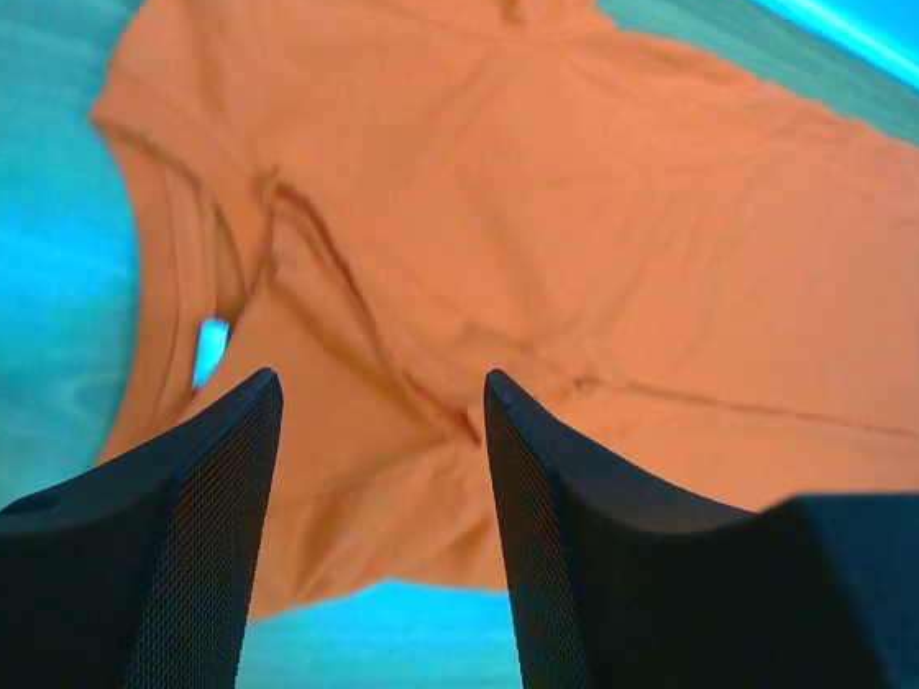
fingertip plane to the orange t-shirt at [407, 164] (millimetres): 172
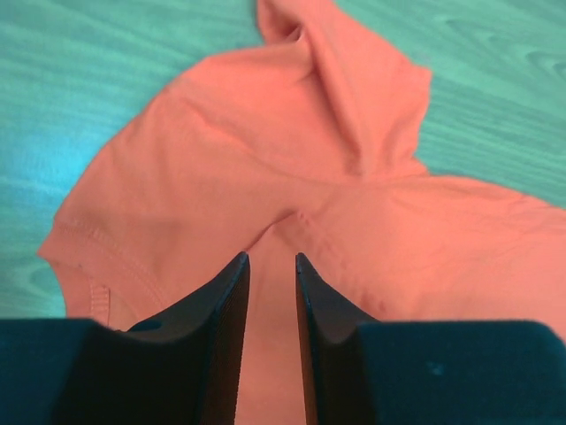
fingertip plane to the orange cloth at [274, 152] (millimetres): 111
